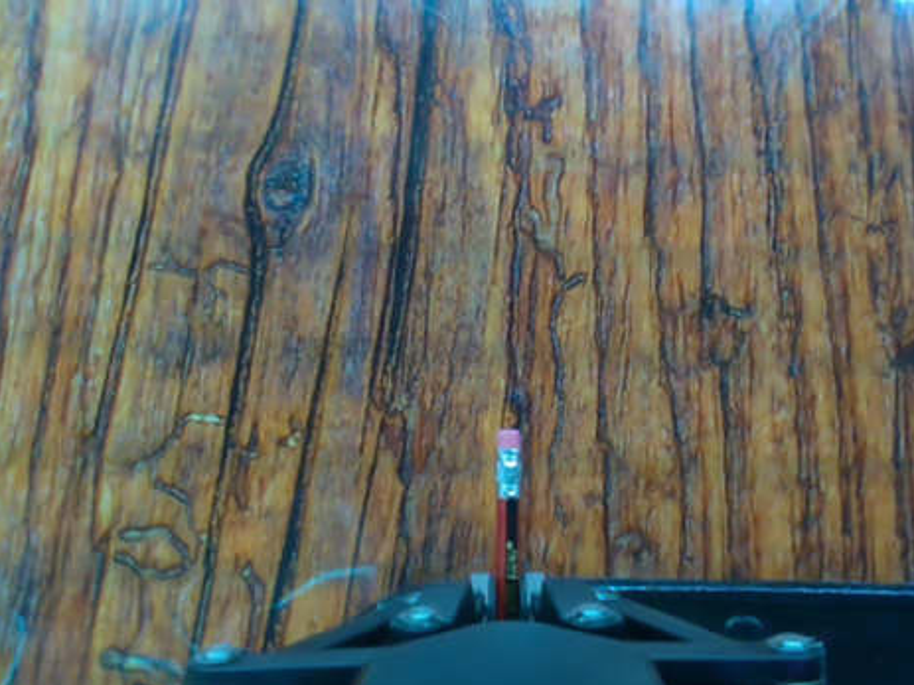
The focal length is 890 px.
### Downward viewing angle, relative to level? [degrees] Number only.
79

